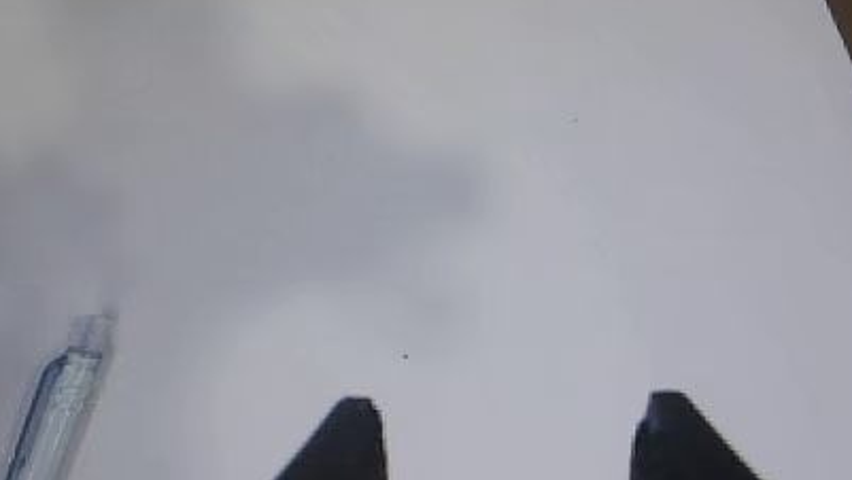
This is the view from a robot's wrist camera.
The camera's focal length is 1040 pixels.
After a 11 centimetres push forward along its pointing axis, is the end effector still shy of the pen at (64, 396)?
yes

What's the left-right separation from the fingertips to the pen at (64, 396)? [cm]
left 13.6 centimetres

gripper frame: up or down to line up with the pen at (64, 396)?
down

